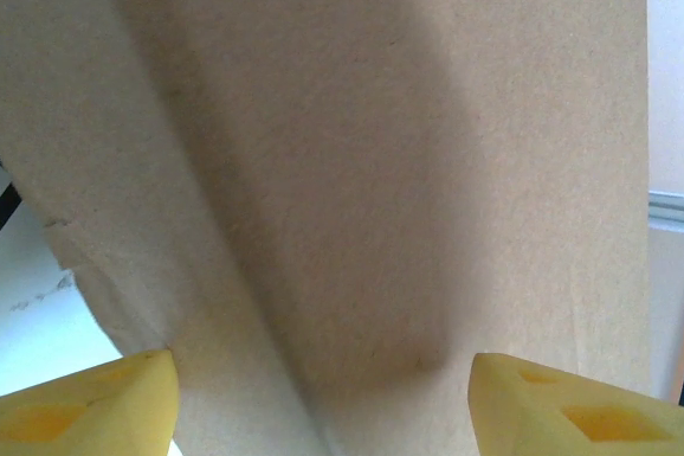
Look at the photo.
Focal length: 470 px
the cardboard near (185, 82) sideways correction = 2.1 cm left
